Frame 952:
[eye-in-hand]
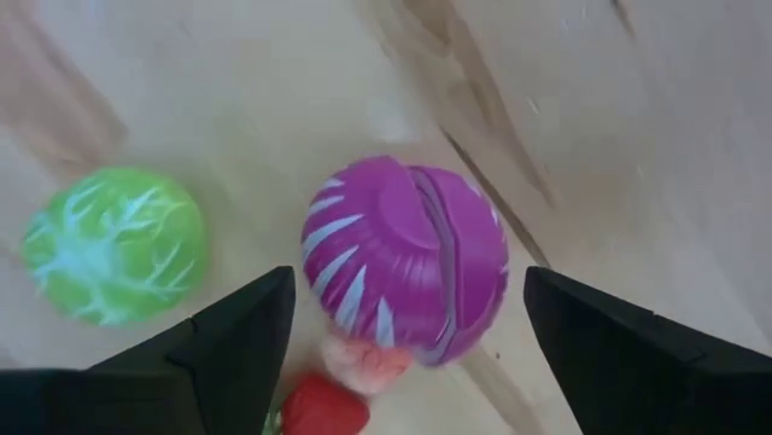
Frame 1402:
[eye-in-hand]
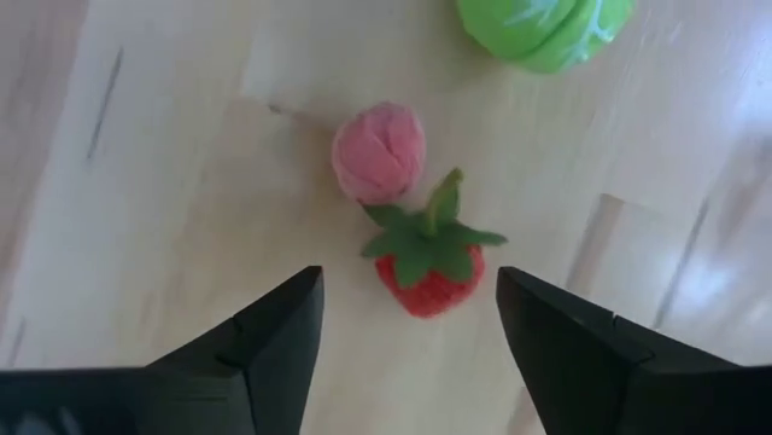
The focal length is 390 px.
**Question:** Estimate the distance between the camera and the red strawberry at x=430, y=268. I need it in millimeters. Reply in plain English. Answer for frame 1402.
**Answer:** Depth: 117 millimetres.

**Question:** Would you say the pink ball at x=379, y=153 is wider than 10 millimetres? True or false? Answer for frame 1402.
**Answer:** True.

